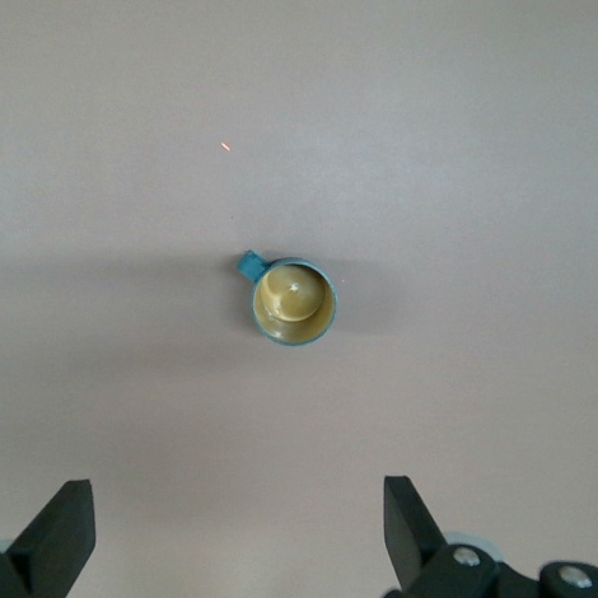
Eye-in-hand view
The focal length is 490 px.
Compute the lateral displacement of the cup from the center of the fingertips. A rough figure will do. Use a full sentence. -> The side-to-side move that centers the gripper on the cup is 4 centimeters to the right.
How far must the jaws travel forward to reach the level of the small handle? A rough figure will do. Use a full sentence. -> For the fingertips to be even with the small handle, the arm must advance 38 centimeters.
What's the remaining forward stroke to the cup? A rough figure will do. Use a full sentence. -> Measured along the approach axis, the fingertips are short of the cup by 39 centimeters.
